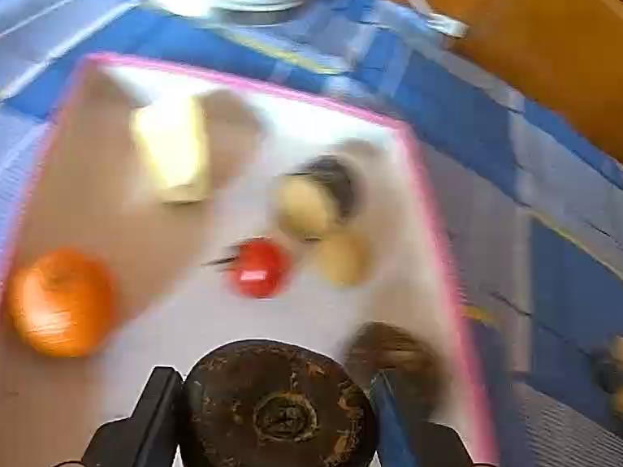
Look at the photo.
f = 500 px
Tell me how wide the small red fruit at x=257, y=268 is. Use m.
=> 0.025 m
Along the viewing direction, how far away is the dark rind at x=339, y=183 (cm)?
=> 23.0 cm
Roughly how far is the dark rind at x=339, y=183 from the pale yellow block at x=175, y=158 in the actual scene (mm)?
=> 76 mm
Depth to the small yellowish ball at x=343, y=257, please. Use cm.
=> 22.2 cm
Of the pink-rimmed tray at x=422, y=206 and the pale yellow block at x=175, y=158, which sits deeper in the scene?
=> the pink-rimmed tray
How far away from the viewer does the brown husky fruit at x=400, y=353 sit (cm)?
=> 19.2 cm
